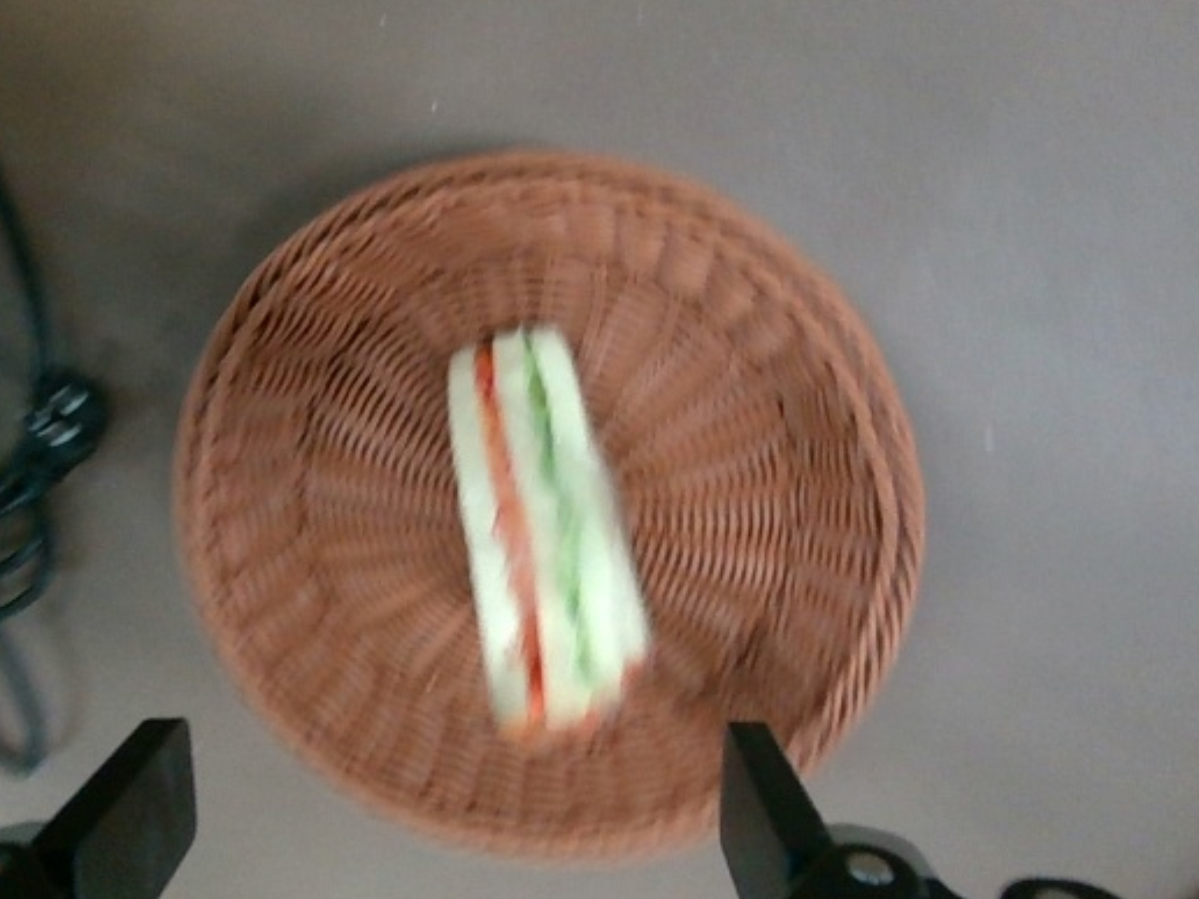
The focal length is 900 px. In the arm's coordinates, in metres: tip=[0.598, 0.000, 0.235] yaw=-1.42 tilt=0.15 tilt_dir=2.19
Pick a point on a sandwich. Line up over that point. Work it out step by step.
Sandwich: pixel (542, 533)
Going straight down, the gripper lands at: (554, 488)
Error right in the image: about -0.003 m
Error up in the image: about -0.014 m
Image right, in the arm's axes = (cos(yaw), sin(yaw)) = (cos(-1.42), sin(-1.42)) = (0.150, -0.989)
Image up, in the arm's axes = (-sin(yaw), cos(yaw)) = (0.989, 0.150)
Move = error right * image right + error up * image up = -0.003 * (0.150, -0.989) + (-0.014) * (0.989, 0.150) = (-0.014, 0.001) m
Goal = tip + move = (0.598, 0.000) + (-0.014, 0.001) = (0.584, 0.001) m
Distance to move = sqrt((-0.014)^2 + 0.001^2) = 0.014 m
Lined up before the move (within 0.02 m)? 0.014 < 0.02, so yes
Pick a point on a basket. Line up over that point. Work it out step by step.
Basket: pixel (305, 319)
Going straight down, the gripper lands at: (554, 488)
Error right in the image: about -0.103 m
Error up in the image: about 0.054 m
Image right, in the arm's axes = (cos(yaw), sin(yaw)) = (cos(-1.42), sin(-1.42)) = (0.150, -0.989)
Image up, in the arm's axes = (-sin(yaw), cos(yaw)) = (0.989, 0.150)
Move = error right * image right + error up * image up = -0.103 * (0.150, -0.989) + 0.054 * (0.989, 0.150) = (0.038, 0.110) m
Goal = tip + move = (0.598, 0.000) + (0.038, 0.110) = (0.636, 0.110) m
Distance to move = sqrt(0.038^2 + 0.110^2) = 0.116 m
Lined up before the move (within 0.02 m)? 0.116 >= 0.02, so no
